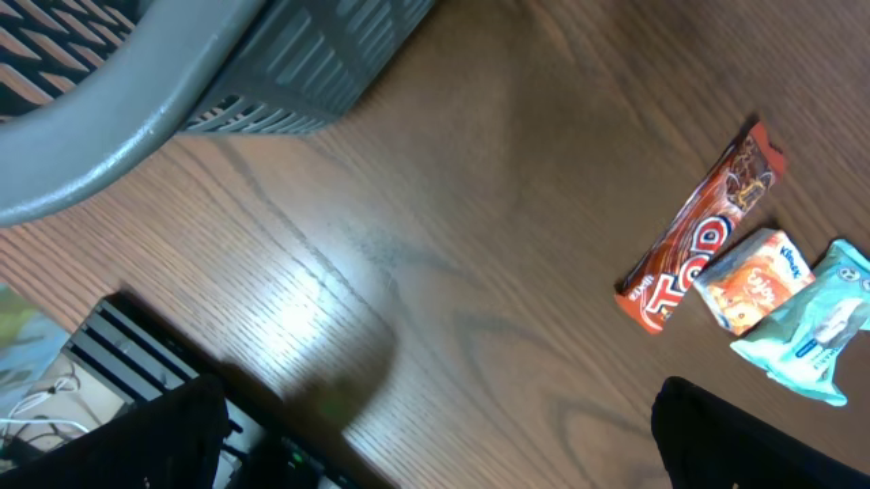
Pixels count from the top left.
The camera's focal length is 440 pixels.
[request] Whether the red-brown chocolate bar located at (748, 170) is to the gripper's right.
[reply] yes
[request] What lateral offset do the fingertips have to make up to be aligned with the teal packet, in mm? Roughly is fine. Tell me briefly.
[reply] For the teal packet: 277 millimetres right.
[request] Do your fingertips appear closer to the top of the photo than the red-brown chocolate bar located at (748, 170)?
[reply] No.
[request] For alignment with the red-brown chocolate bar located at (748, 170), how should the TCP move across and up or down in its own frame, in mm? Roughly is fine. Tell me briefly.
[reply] Move the gripper 238 millimetres right and 24 millimetres down.
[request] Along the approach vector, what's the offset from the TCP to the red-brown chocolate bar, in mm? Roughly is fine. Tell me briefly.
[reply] Approx. 257 millimetres.
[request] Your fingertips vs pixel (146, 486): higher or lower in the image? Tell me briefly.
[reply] The fingertips are higher in the image.
